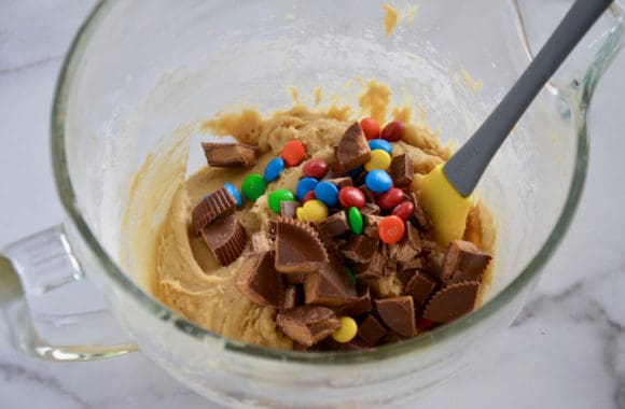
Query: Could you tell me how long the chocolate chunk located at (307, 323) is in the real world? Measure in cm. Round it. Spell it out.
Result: three centimetres
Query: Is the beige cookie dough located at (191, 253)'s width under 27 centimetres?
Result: yes
